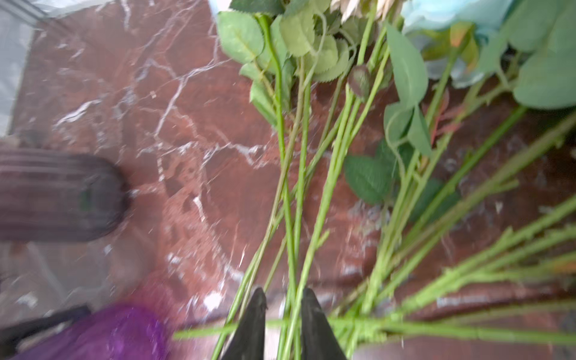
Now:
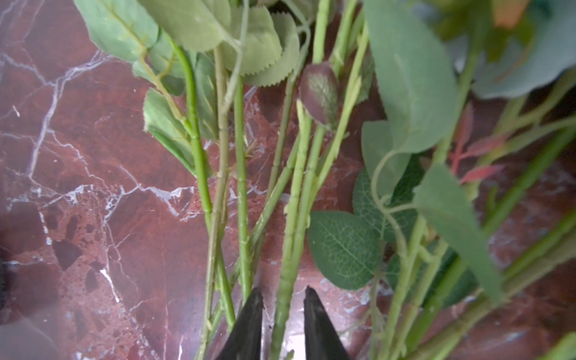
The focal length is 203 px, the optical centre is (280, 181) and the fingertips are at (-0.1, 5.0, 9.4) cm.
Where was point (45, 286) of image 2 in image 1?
[154, 208]
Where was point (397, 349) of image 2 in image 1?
[395, 237]
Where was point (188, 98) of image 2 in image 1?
[277, 84]
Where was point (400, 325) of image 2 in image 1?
[398, 222]
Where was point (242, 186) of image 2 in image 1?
[304, 143]
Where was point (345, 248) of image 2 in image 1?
[367, 178]
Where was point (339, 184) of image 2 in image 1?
[366, 148]
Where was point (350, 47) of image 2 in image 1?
[379, 58]
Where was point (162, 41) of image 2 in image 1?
[264, 53]
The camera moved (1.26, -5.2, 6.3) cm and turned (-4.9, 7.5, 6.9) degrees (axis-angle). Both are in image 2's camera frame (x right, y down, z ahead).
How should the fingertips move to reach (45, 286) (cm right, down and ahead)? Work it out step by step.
Same point in image 1: (154, 208)
Lens distortion: small
With the camera's turn undone = (154, 208) rotated by (4.9, -7.5, -6.9) degrees = (119, 210)
Parallax in y = 210 - 286 = -76 px
Pixels from centre = 210 - 181 = 29 px
Depth = (focal length * move down - pixels from centre * move ahead) / parallax = (203 * (-5.2) - 29 * 6.3) / (-76) = (-1055.6 - 182.7) / (-76) = -1238.3 / (-76) = 16.3 cm
Right of the camera: about -18.9 cm
Down from the camera: about 8.0 cm
Offset = (right, down, depth) - fingertips = (-18.9, 8.0, 16.3) - (-0.1, 5.0, 9.4) = (-18.8, 3.0, 6.9) cm
Would the fingertips close on that exact spot? no
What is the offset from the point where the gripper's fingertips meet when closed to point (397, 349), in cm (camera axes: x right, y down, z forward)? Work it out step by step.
Same point in image 1: (395, 237)
Lens distortion: small
With the camera's turn undone = (395, 237) rotated by (4.9, -7.5, -6.9) degrees = (365, 204)
Parallax in y = 204 - 349 = -145 px
Pixels from centre = 204 - 181 = 23 px
Depth = (focal length * move down - pixels from centre * move ahead) / parallax = (203 * (-5.2) - 23 * 6.3) / (-145) = (-1055.6 - 144.9) / (-145) = -1200.5 / (-145) = 8.3 cm
Right of the camera: about 4.8 cm
Down from the camera: about 6.4 cm
Offset = (right, down, depth) - fingertips = (4.8, 6.4, 8.3) - (-0.1, 5.0, 9.4) = (4.9, 1.4, -1.1) cm
Would the fingertips close on that exact spot? maybe
